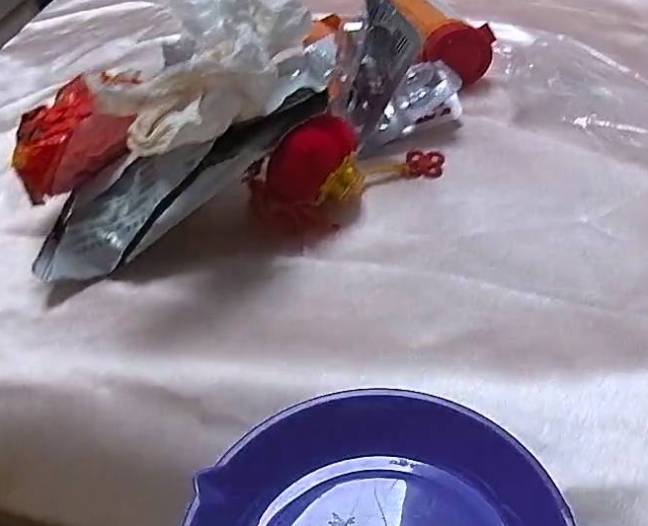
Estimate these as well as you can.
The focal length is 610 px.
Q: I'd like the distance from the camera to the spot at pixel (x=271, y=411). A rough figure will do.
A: 16 centimeters.
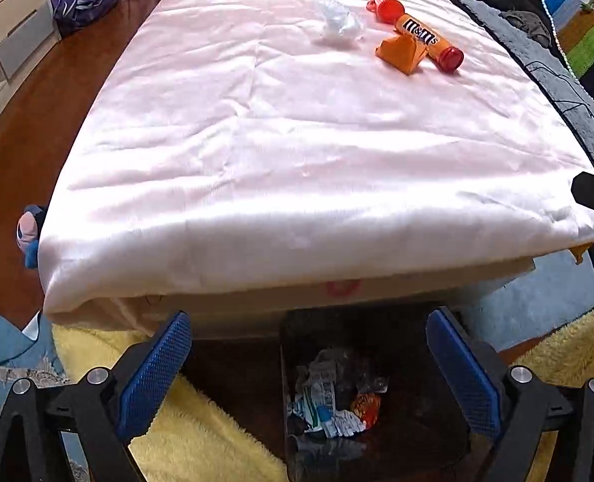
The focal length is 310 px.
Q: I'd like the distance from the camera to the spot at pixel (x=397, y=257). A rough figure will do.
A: 18 centimeters.
